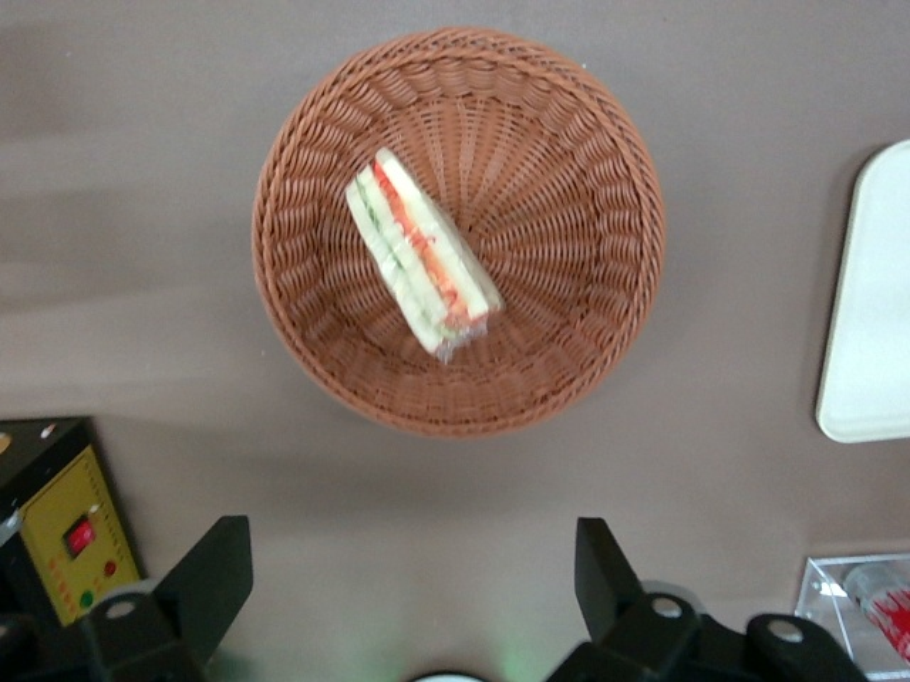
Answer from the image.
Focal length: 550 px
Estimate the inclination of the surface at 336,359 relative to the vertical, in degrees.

30 degrees

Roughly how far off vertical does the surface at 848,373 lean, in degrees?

89 degrees

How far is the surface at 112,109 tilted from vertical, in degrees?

90 degrees

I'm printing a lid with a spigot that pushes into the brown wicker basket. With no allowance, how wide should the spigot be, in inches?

10.7 inches

